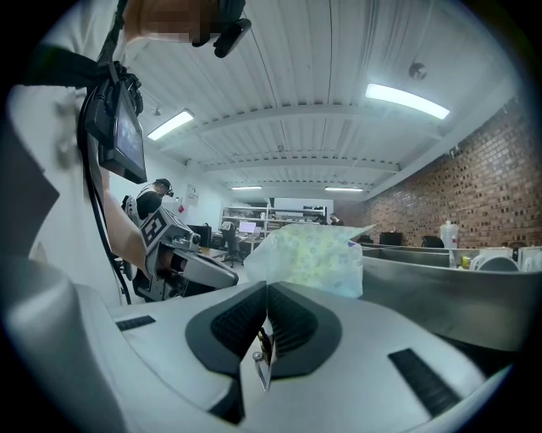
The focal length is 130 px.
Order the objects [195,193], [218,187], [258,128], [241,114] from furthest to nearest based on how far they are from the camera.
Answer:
[218,187], [195,193], [258,128], [241,114]

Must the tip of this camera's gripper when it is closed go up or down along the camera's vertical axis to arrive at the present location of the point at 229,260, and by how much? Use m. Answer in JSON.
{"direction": "down", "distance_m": 1.127}

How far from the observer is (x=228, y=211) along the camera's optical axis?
4.109 meters

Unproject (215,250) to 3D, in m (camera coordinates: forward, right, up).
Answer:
(1.754, -0.807, -0.505)

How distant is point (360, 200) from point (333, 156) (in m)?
1.926

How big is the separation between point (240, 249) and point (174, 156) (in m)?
2.997

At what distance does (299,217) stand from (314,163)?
1580 millimetres

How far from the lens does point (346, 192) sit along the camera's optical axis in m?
3.521

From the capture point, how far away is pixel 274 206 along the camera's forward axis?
3.902 m

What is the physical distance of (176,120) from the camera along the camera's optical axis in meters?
1.228

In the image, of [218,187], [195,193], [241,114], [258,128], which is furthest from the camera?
[218,187]

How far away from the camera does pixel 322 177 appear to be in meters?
3.338

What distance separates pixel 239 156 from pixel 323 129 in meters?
1.994

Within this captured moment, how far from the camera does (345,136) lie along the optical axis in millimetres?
1807

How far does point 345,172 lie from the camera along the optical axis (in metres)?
2.902

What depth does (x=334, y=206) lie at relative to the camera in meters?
3.722

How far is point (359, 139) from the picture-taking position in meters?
1.769

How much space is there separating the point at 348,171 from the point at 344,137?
1180 millimetres

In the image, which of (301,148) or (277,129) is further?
(301,148)

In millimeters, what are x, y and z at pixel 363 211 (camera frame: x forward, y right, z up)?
(3541, 2980, 148)

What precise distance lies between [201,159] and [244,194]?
1.710 metres

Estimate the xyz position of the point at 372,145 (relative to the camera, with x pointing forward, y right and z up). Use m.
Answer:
(1.815, 1.898, 1.336)

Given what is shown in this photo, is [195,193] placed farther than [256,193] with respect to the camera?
No

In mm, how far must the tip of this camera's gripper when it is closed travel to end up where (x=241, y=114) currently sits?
2247

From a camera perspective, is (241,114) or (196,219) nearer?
(241,114)

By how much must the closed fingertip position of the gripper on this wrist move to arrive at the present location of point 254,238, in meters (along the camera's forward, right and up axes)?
(3.438, -0.444, -0.584)

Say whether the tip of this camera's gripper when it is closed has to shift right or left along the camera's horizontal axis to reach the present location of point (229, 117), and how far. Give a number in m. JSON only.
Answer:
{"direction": "left", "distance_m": 0.634}
